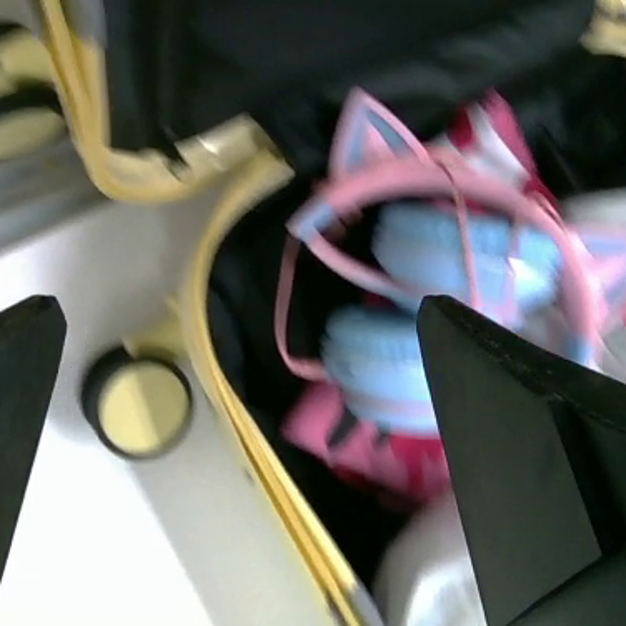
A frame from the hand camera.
Q: More than 45 millimetres wide: is that true of the wheel at (137, 402)?
1. Yes
2. No
A: 1
